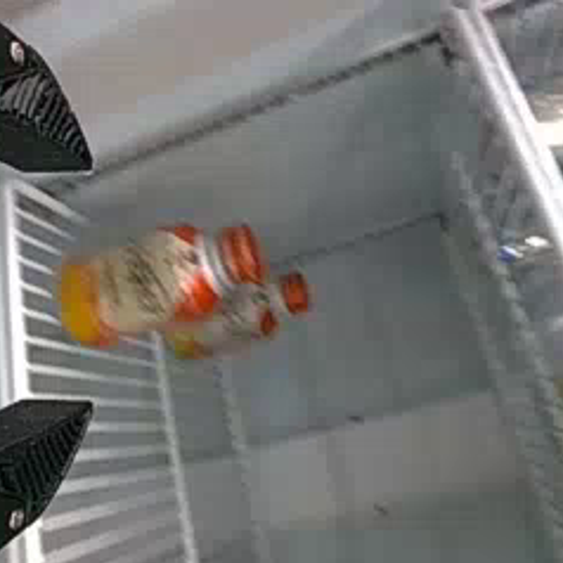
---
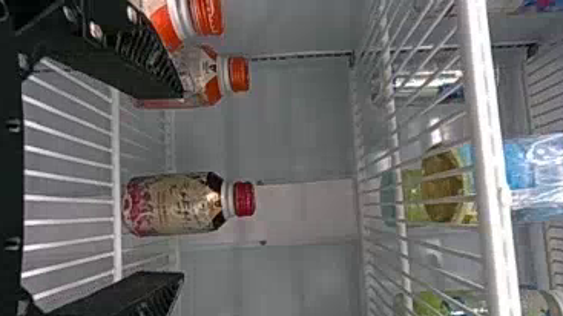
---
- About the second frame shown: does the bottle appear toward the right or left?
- Left
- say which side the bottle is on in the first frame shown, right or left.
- Left
